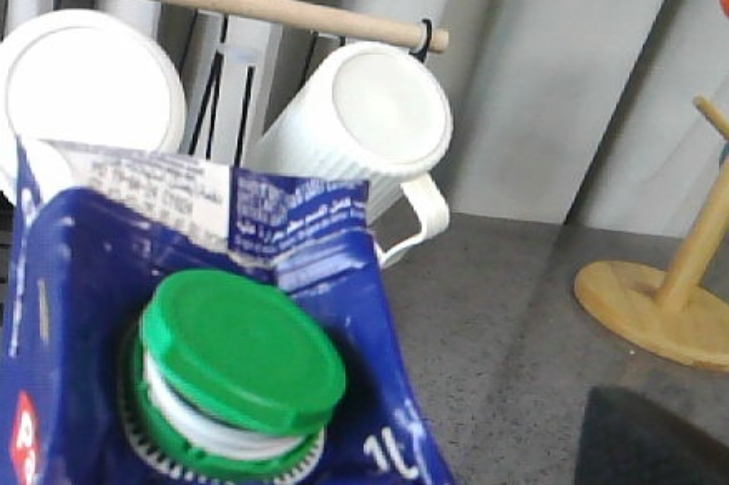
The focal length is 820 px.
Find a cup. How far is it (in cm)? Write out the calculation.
Location: (367, 117)
Endpoints: (301, 90), (439, 192)
Apparent size = sqrt((439 - 301)**2 + (192 - 90)**2) = 172 px
Physical size ~ 8.3 cm
Distance from the camera = focal length * physical size / apparent size = 820 * 8.3 / 172 = 39.6 cm
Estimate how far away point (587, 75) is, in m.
0.645
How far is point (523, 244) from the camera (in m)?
0.660
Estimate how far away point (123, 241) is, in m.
0.124
